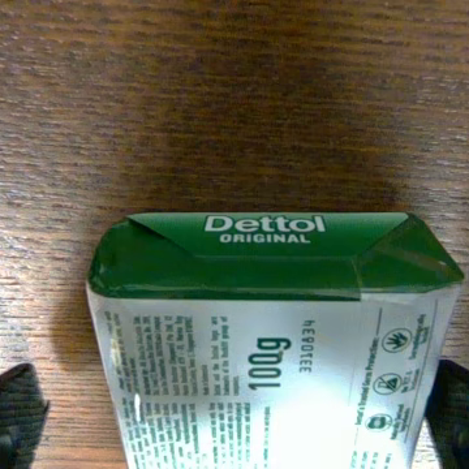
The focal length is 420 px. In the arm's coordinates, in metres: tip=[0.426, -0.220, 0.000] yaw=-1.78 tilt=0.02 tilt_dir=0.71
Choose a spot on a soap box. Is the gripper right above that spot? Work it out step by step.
Soap box: pixel (270, 327)
Spot straight below the gripper: (233, 385)
Error right in the image ≈ 0.006 m
Error up in the image ≈ 0.034 m
Image right, in the arm's axes = (cos(yaw), sin(yaw)) = (cos(-1.78), sin(-1.78)) = (-0.208, -0.978)
Image up, in the arm's axes = (-sin(yaw), cos(yaw)) = (0.978, -0.208)
Move = error right × image right + error up × image up = 0.006 × (-0.208, -0.978) + 0.034 × (0.978, -0.208) = (0.032, -0.013) m
Goal = tip + move = (0.426, -0.220) + (0.032, -0.013) = (0.458, -0.233) m
Length of the move = √(0.032² + (-0.013)²) = 0.035 m
Lined up (within 0.02 m)? 0.035 ≥ 0.02, so no
